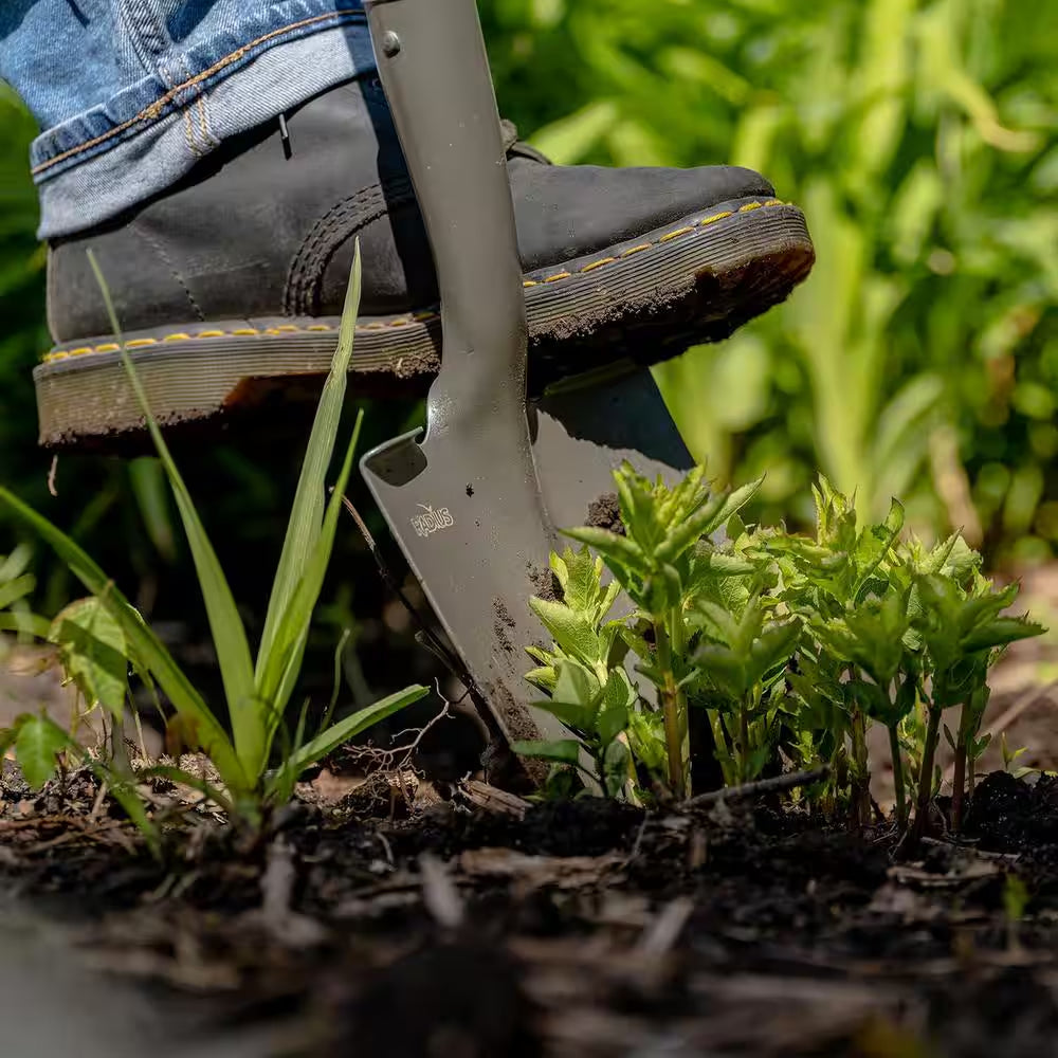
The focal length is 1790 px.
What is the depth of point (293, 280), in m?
0.74
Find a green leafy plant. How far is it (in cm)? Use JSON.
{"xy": [776, 646], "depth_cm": 54.5}
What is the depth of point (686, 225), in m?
0.69
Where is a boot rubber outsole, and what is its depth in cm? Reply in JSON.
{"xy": [404, 346], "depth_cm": 72.1}
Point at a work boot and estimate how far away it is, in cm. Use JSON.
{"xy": [294, 245], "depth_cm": 74.0}
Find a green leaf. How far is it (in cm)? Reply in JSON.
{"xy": [206, 576], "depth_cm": 53.7}
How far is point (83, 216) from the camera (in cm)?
76.2
